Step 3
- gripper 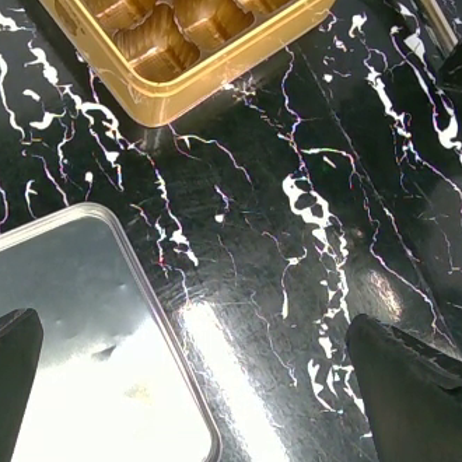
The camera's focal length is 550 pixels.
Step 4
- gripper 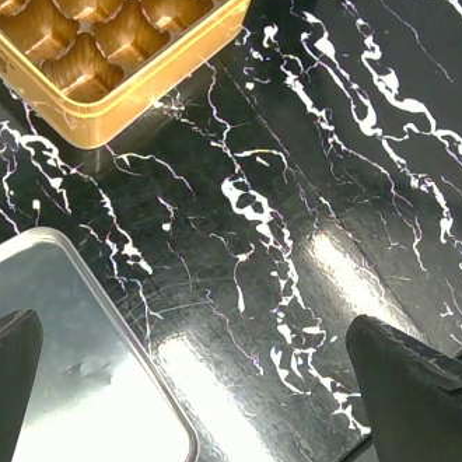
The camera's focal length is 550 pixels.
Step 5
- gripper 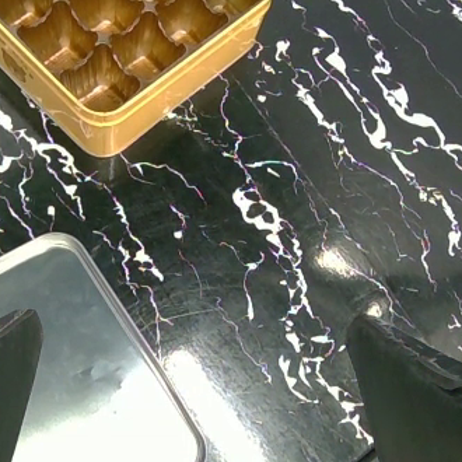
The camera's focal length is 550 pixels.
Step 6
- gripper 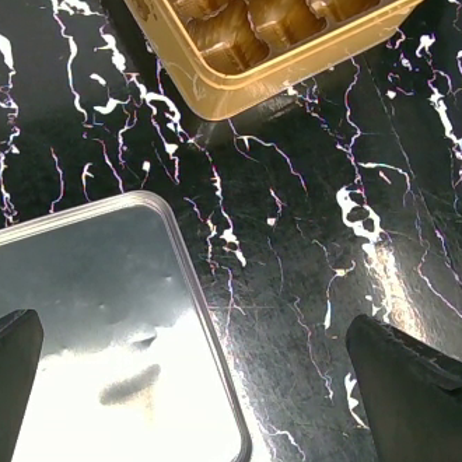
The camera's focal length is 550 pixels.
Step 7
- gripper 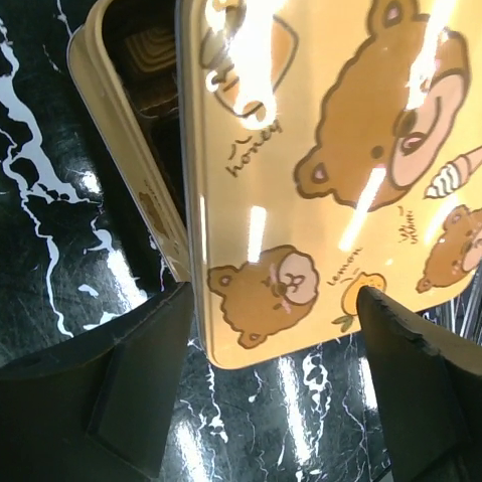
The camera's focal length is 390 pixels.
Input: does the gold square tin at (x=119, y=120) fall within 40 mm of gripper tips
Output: No.
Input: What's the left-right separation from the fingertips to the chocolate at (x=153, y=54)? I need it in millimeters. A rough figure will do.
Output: 56 mm left.
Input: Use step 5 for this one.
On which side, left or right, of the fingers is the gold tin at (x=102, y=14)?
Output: Left.
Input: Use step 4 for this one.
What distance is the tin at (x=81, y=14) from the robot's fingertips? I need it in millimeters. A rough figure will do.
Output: Around 323 mm.
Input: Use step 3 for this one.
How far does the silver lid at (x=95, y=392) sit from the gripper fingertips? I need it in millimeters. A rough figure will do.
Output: Around 205 mm.
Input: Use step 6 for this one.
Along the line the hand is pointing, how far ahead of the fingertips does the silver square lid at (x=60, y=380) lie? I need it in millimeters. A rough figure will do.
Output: Around 72 mm.
